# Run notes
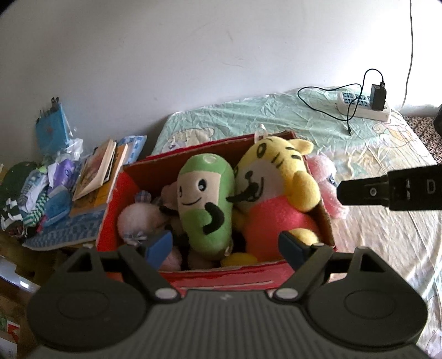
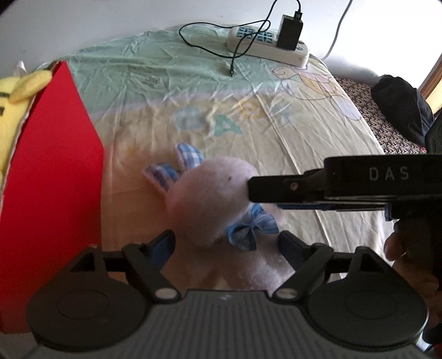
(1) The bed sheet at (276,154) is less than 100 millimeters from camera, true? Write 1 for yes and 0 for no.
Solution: 0
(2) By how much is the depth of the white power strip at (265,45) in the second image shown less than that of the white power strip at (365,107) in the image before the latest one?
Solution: 122 millimeters
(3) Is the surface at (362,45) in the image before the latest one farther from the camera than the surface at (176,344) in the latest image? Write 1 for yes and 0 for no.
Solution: 1
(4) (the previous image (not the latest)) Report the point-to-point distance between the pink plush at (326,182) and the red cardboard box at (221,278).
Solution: approx. 217 millimeters
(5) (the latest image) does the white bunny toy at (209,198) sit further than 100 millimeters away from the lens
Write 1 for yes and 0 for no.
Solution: 1
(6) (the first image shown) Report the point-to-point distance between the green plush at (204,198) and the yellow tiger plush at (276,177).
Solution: approx. 83 millimeters
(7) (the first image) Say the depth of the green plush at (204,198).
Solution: approx. 231 millimeters
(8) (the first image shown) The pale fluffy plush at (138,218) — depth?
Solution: approx. 265 millimeters
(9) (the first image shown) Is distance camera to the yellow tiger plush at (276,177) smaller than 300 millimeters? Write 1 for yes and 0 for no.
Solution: 1
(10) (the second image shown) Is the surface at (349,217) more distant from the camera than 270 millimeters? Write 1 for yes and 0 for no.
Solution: 0
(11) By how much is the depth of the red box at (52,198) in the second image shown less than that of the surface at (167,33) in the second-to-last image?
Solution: 372 millimeters
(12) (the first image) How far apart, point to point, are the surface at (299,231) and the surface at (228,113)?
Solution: approx. 498 millimeters
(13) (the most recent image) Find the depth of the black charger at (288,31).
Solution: approx. 282 millimeters
